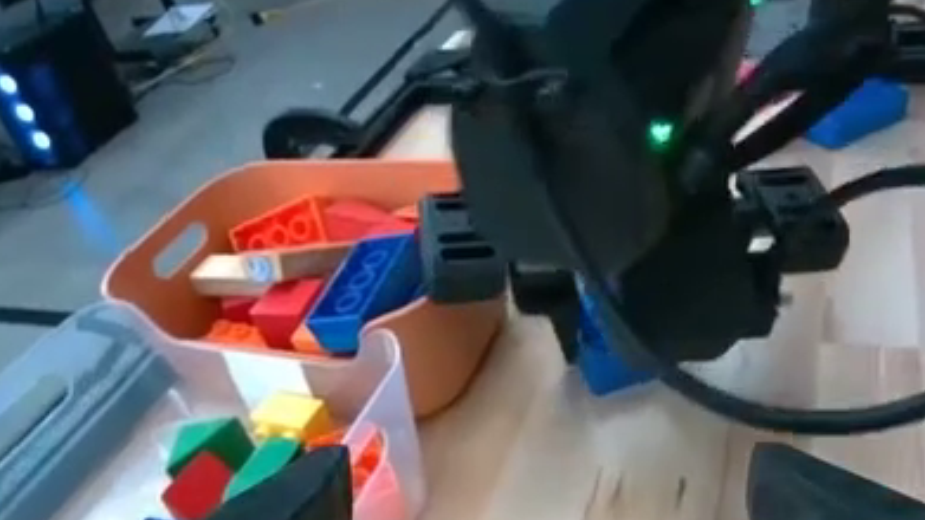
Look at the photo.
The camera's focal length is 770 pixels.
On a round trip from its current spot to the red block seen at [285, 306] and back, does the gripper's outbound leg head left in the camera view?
Yes
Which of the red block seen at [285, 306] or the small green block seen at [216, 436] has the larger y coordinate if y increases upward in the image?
The red block
